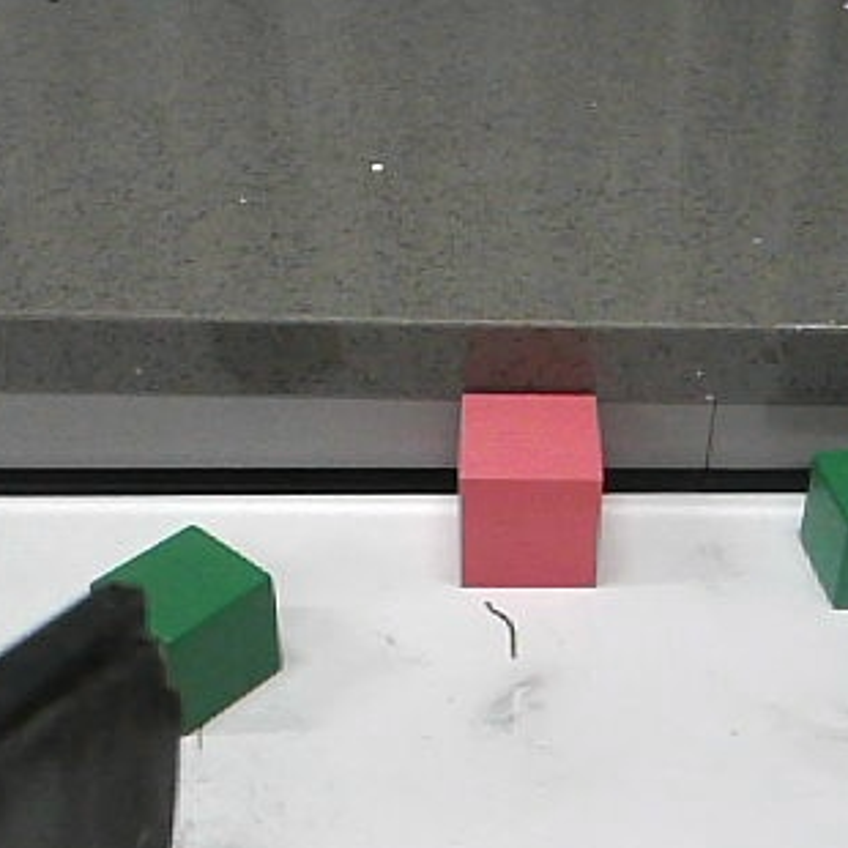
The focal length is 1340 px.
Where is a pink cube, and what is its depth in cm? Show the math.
Pixel: (529, 449)
Endpoints: (530, 395), (530, 586)
Size in pixels = 586 − 395 = 191 px
Actual size ≈ 8.3 cm
Distance from the camera = focal length × actual size ÷ size in pixels = 1340 × 8.3 ÷ 191 = 58.2 cm
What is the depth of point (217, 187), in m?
0.671
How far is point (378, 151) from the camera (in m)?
0.712
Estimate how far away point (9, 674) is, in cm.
9.1
